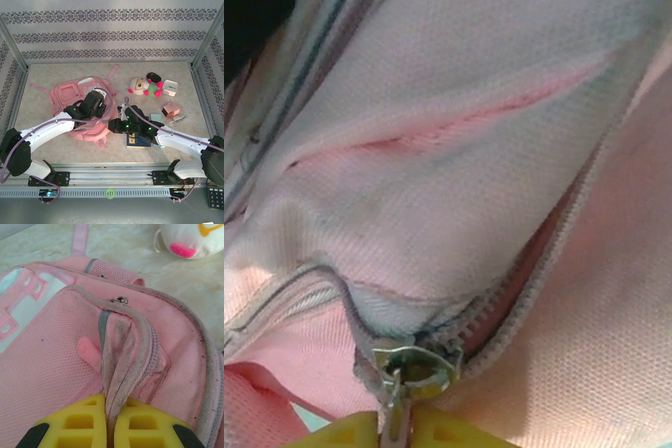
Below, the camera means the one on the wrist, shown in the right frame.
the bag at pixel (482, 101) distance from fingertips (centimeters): 6
